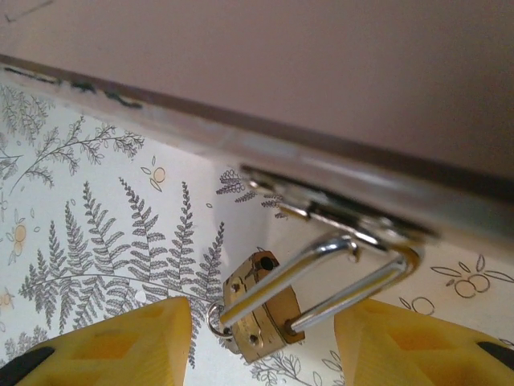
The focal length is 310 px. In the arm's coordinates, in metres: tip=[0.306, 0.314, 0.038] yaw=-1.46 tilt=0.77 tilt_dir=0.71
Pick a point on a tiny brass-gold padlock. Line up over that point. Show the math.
Tiny brass-gold padlock: at (259, 334)
Spot straight below the gripper: (277, 306)
Offset right in the image ≈ -0.007 m
Offset up in the image ≈ -0.009 m
Image right, in the arm's axes = (cos(yaw), sin(yaw)) = (cos(-1.46), sin(-1.46)) = (0.111, -0.994)
Image up, in the arm's axes = (-sin(yaw), cos(yaw)) = (0.994, 0.111)
Move = offset right × image right + offset up × image up = -0.007 × (0.111, -0.994) + (-0.009) × (0.994, 0.111) = (-0.010, 0.006) m
Goal = tip + move = (0.306, 0.314) + (-0.010, 0.006) = (0.296, 0.320) m
Distance to move = √((-0.010)² + 0.006²) = 0.012 m
Already lined up (within 0.02 m)? 0.012 < 0.02, so yes
